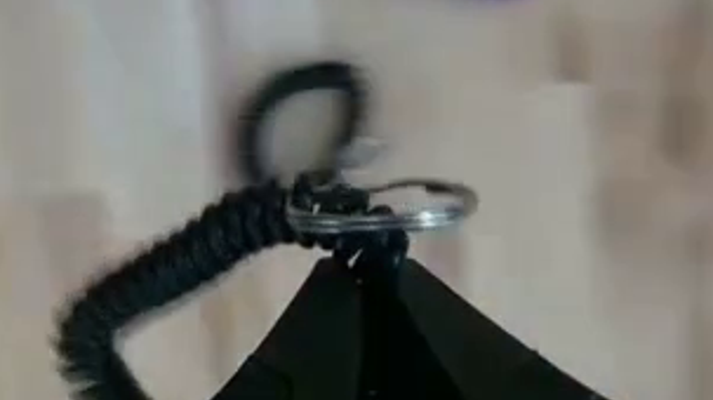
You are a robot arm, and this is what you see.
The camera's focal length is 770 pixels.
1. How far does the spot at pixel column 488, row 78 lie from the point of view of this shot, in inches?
~10.6 inches
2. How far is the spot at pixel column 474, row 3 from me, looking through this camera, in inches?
~10.4 inches
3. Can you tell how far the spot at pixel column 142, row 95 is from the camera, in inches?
~10.6 inches
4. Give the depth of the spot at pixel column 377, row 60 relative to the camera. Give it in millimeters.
~267 millimeters
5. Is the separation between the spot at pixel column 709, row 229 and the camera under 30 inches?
yes
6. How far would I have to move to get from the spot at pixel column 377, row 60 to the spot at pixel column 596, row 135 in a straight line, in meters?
~0.082 meters
